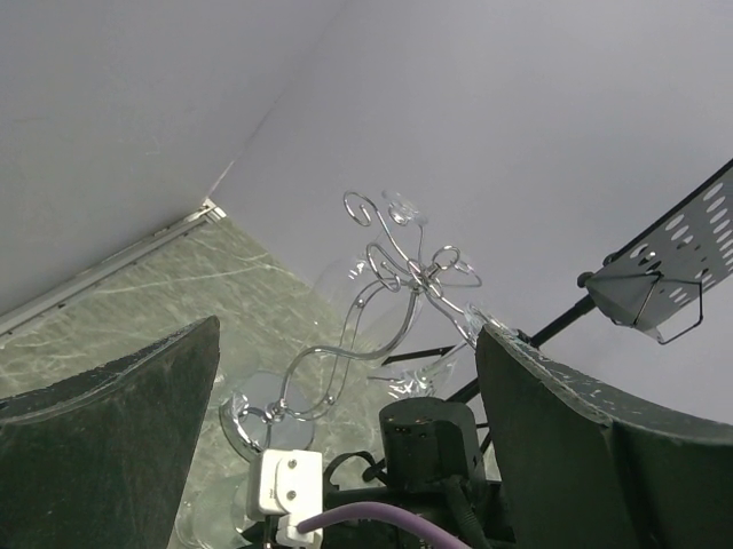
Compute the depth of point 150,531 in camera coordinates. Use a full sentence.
Point 150,531 has a depth from the camera of 10.2 centimeters.
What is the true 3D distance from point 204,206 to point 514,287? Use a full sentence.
A straight line from point 204,206 to point 514,287 would be 64.3 centimeters long.
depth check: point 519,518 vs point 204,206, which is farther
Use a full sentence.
In terms of distance to the camera, between point 519,518 and point 204,206 the larger belongs to point 204,206.
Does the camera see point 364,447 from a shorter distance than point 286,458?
No.
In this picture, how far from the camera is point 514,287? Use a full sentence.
From the viewpoint of this photo, point 514,287 is 87.6 centimeters away.
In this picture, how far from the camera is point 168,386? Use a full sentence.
The camera sees point 168,386 at a depth of 11.1 centimeters.
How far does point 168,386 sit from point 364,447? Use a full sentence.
In the real scene, point 364,447 and point 168,386 are separated by 67.5 centimeters, point to point.
